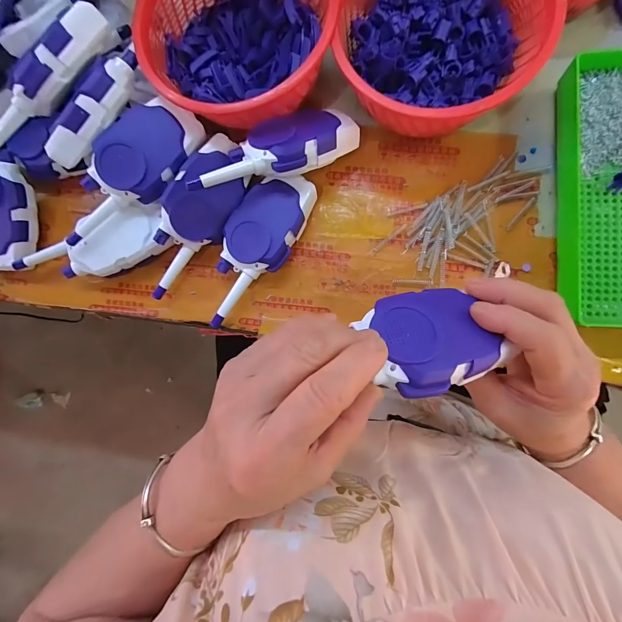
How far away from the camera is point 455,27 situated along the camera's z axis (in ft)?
0.988

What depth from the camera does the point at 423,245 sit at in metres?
0.326

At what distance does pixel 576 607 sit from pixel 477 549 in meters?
0.041

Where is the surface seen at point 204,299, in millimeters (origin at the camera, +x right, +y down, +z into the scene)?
(-114, -12, 353)

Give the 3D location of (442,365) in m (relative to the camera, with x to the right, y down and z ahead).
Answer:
(0.076, 0.032, 0.192)

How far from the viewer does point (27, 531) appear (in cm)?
112.0

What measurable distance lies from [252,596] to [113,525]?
132 mm

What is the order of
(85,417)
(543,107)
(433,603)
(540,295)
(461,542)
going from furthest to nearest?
(85,417) > (543,107) > (540,295) > (461,542) > (433,603)

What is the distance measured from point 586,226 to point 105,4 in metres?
0.533

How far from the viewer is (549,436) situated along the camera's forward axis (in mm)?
225

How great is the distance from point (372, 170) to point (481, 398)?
241mm

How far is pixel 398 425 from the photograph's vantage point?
0.917 ft

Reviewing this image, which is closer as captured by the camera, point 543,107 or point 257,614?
point 257,614

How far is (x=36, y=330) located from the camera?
1.179 meters

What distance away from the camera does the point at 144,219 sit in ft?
1.093

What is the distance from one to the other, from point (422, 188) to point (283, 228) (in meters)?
0.150

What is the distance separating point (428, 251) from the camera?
32.6cm

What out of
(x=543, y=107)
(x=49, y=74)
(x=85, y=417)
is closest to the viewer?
(x=49, y=74)

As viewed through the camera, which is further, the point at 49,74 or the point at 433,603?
the point at 49,74

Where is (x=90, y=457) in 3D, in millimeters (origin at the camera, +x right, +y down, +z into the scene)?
(-801, 531, 1198)

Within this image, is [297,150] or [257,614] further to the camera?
[297,150]

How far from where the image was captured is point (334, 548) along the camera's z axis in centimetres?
17.0

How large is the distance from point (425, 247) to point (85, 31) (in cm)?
35.8
